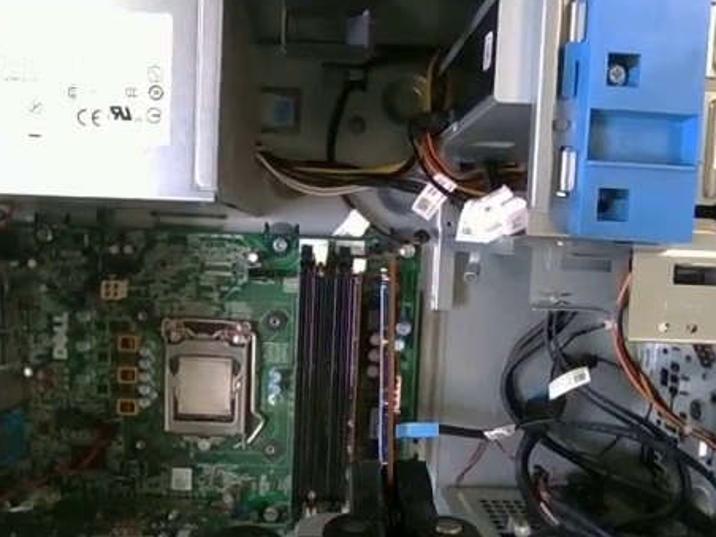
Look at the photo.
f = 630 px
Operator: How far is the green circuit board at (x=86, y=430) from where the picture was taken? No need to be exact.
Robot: Approximately 351 mm
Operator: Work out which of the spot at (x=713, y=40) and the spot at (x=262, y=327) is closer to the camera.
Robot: The spot at (x=713, y=40)
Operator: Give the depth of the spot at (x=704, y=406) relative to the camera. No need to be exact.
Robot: Approximately 334 mm
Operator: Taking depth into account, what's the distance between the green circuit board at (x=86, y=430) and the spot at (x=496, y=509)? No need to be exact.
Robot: Approximately 239 mm
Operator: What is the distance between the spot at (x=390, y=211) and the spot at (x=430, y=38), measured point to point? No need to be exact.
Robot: Approximately 96 mm
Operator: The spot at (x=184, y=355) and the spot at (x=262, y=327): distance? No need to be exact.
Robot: Approximately 46 mm
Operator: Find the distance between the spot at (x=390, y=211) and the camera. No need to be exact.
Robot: Approximately 367 mm
